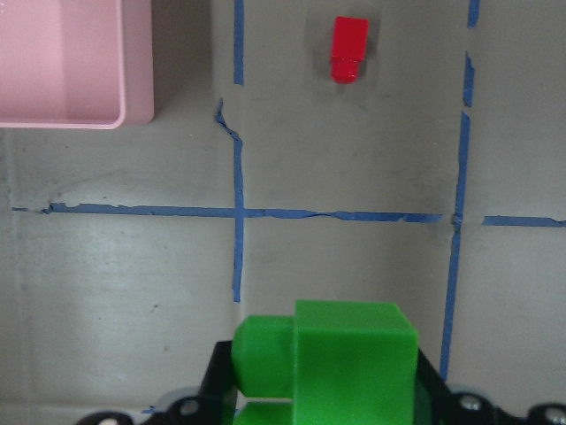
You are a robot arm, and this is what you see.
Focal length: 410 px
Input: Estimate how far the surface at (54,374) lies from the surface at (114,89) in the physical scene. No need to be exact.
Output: Just about 34 centimetres.
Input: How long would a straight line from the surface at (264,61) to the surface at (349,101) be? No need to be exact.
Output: They're about 10 centimetres apart.
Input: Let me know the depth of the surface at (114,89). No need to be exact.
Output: Its depth is about 43 centimetres.
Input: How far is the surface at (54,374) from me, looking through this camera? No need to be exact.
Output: Maybe 48 centimetres.
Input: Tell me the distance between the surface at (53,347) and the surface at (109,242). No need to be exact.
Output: I'd say 15 centimetres.
